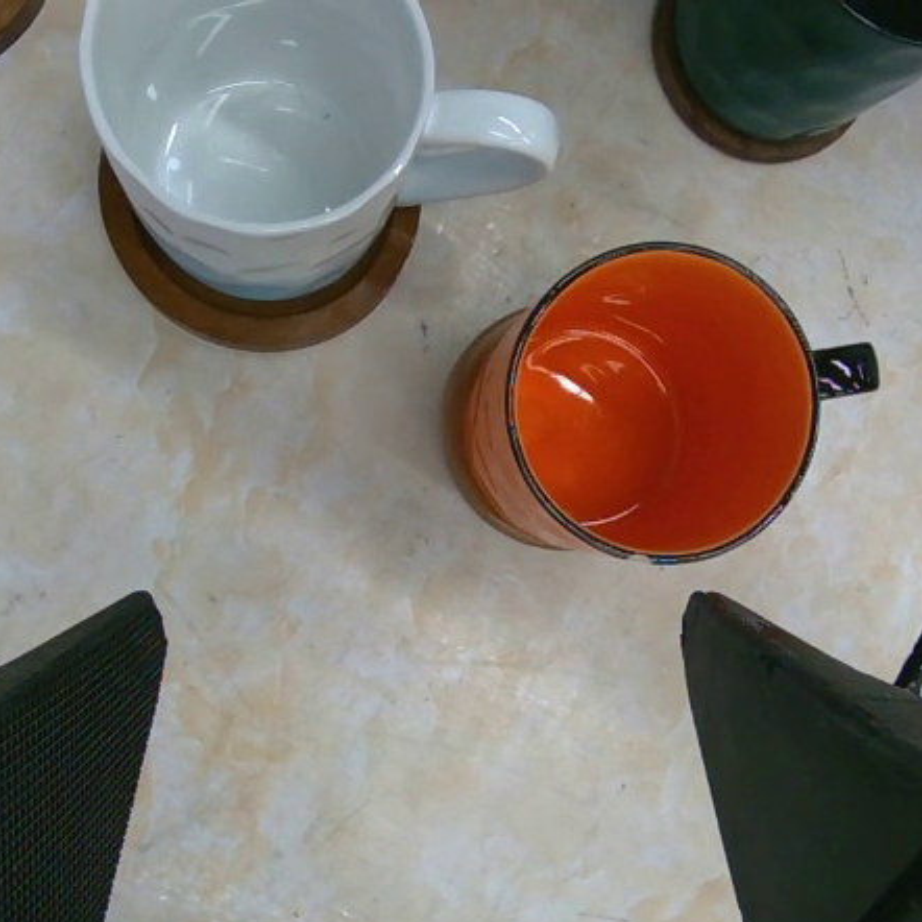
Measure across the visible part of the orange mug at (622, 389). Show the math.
Actual span ≈ 9.0 cm
Endpoints: (520, 311), (779, 511)
Span in the image = √((779 - 520)² + (511 - 311)²) = 327 px
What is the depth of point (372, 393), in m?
0.324
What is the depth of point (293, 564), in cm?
31.9
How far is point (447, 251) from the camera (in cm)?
32.9
